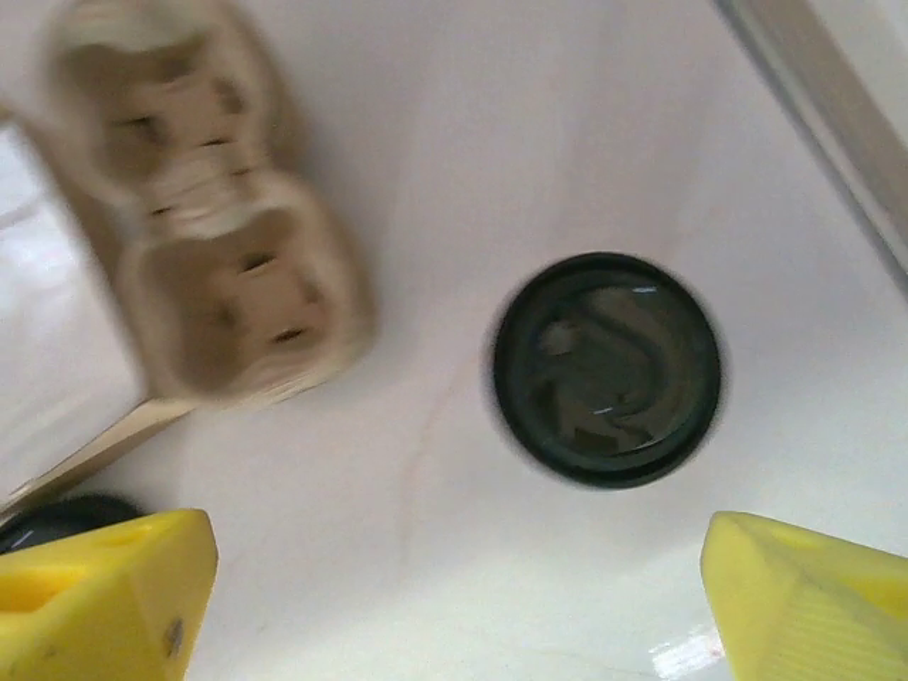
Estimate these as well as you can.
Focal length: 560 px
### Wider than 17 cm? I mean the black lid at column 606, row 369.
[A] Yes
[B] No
[B]

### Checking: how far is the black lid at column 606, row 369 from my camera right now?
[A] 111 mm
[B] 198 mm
[B]

